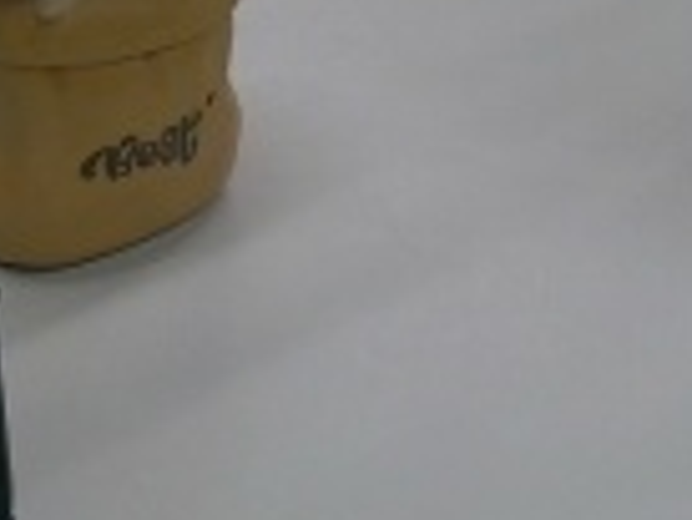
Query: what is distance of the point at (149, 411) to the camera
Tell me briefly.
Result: Approximately 0.250 m.
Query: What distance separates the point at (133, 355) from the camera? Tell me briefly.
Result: About 0.262 m from the camera.
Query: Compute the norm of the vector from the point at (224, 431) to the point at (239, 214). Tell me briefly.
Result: Approximately 0.078 m.
